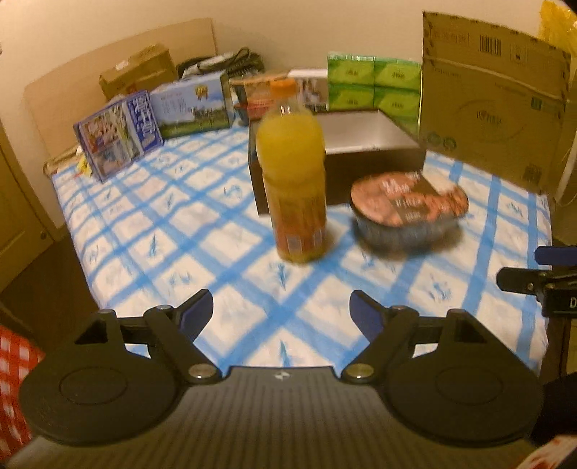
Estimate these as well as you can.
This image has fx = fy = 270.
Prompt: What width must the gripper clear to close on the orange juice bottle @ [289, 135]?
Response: 8.0 cm.

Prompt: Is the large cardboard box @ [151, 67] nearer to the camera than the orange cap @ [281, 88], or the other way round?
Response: The orange cap.

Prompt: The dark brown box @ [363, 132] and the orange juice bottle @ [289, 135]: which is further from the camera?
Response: The dark brown box.

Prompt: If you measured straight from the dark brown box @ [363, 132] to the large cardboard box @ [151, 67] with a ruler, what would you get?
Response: 125.8 cm.

